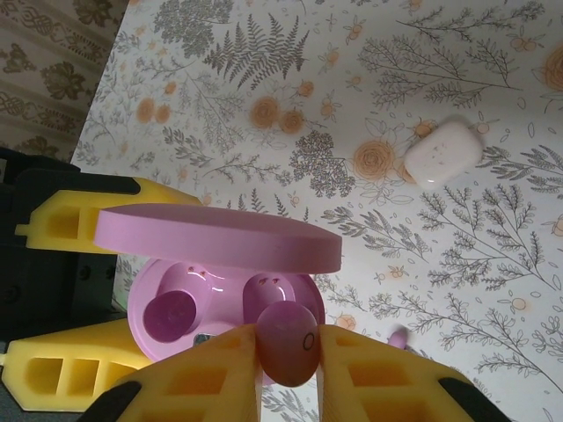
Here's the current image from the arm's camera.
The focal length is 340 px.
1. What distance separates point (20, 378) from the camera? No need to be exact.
From the viewpoint of this photo, point (20, 378) is 100 millimetres away.
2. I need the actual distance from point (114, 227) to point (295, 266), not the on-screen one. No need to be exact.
A string stretched from point (114, 227) to point (295, 266) would measure 38 millimetres.
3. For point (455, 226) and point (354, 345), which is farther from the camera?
In this photo, of point (455, 226) and point (354, 345), the more distant one is point (455, 226).
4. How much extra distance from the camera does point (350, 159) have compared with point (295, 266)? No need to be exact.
The distance from the camera to point (350, 159) minus the distance to point (295, 266) comes out to 283 millimetres.
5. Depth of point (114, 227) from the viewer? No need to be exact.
The estimated depth of point (114, 227) from the camera is 70 millimetres.
